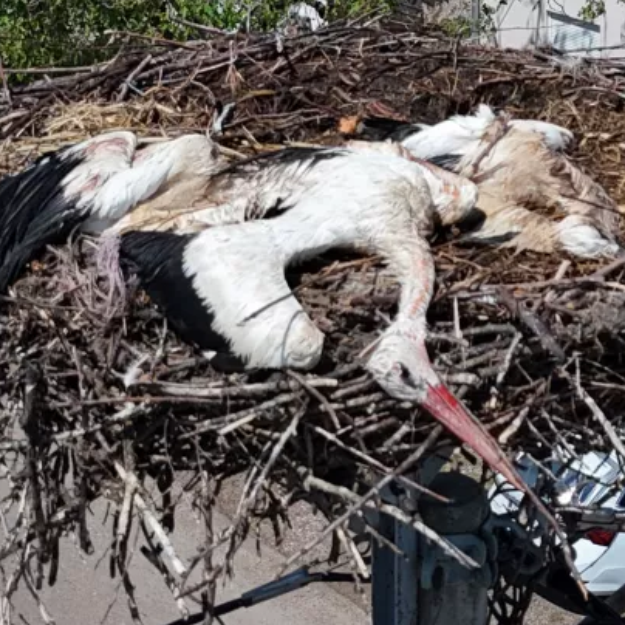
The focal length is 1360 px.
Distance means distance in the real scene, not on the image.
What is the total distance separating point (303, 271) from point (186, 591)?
1.08 metres

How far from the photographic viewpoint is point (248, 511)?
9.67ft

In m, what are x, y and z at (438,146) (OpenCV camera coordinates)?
(0.40, -0.53, 4.34)

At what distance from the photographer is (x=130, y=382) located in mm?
3023

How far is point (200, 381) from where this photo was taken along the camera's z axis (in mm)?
3116

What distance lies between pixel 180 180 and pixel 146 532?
1.19m

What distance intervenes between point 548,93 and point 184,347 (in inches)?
89.6

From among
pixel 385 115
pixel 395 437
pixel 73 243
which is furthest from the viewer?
pixel 385 115

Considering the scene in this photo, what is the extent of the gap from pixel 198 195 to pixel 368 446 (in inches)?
43.6

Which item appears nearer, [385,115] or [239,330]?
[239,330]

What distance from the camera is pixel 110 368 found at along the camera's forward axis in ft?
10.3

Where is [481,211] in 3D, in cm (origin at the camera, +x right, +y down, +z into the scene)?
(50, -30, 401)

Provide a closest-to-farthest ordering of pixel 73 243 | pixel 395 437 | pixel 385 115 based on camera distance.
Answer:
pixel 395 437 → pixel 73 243 → pixel 385 115

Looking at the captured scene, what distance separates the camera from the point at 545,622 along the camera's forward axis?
8.75 meters

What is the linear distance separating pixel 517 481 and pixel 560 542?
20cm

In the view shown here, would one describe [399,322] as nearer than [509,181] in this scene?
Yes

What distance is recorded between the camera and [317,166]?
3820mm

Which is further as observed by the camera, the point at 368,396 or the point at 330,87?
the point at 330,87

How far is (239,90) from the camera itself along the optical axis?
4737mm

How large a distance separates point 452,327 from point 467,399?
249 millimetres

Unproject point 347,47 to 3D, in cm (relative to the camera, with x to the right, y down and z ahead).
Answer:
(13, -99, 515)

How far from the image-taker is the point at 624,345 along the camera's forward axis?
324 cm

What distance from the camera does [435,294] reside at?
3.42 meters
